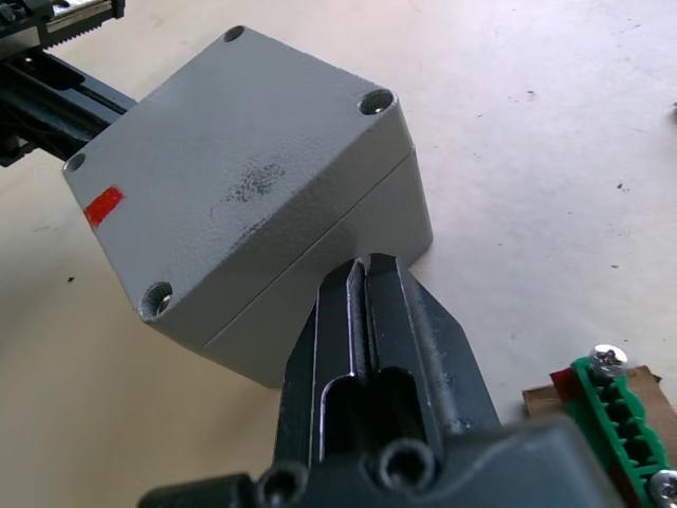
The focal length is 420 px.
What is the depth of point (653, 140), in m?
0.131
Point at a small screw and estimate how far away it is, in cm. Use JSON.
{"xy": [607, 359], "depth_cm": 9.4}
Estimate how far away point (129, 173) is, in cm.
10.9
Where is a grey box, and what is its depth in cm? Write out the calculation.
Pixel: (264, 169)
Edges: (135, 309), (376, 86)
Size in pixels = √((376 − 135)² + (309 − 86)²) = 328 px
Physical size ≈ 6.8 cm
Depth = focal length × physical size ÷ size in pixels = 420 × 6.8 ÷ 328 = 8.7 cm
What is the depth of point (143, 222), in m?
0.097
